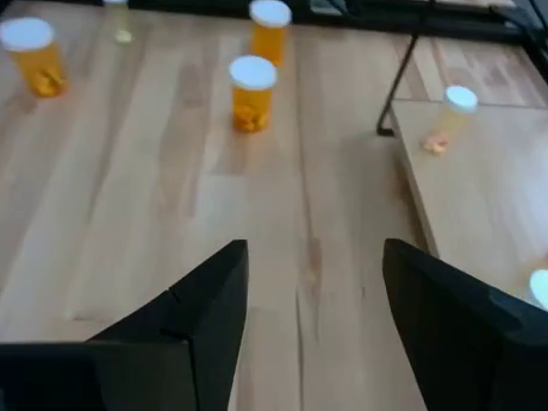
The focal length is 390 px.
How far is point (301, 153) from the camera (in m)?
0.402
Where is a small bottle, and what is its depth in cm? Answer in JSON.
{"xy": [461, 100], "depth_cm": 31.1}
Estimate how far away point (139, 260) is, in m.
0.311
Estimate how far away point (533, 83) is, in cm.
52.8
